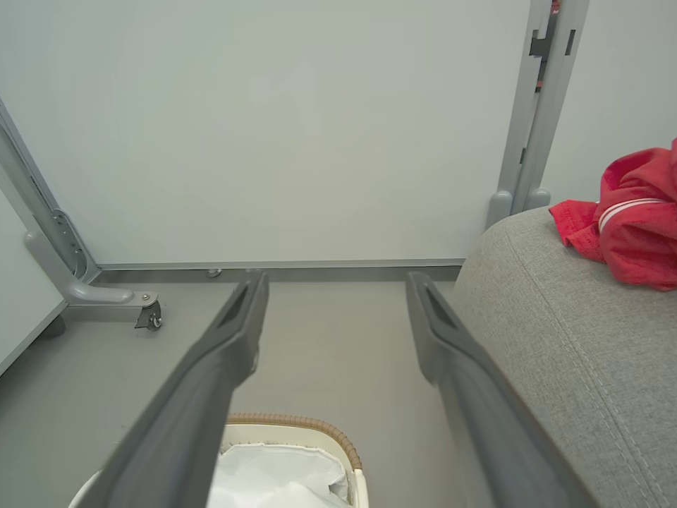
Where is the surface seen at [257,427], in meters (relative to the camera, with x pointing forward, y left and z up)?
(0.409, 0.098, -0.211)

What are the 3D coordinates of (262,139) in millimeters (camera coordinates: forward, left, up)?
(673, 142, 214)

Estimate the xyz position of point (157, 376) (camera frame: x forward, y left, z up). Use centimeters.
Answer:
(68.2, 36.6, -24.7)

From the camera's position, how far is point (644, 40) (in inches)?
21.43

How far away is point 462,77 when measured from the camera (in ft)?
1.97

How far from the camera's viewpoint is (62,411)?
627mm

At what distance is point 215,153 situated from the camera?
0.69 meters

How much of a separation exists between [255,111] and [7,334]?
0.62 metres

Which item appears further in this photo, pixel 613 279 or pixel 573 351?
pixel 613 279

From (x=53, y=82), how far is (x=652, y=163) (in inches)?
34.28

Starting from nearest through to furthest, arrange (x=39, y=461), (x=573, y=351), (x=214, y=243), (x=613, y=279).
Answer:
(x=573, y=351) → (x=613, y=279) → (x=39, y=461) → (x=214, y=243)

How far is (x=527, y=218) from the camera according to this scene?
0.41m

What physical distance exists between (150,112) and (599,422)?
0.77 meters

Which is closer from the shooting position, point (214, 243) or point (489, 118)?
point (489, 118)

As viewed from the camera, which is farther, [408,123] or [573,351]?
[408,123]

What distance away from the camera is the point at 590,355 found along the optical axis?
0.786 ft

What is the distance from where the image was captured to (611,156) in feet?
2.08

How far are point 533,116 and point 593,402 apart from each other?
0.54m

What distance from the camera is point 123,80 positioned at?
0.62 meters

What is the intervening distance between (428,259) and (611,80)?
42.7 centimetres

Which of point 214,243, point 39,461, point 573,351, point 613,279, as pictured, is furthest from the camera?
point 214,243

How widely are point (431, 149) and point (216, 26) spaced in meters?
0.41

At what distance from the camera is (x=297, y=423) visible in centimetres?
40.2
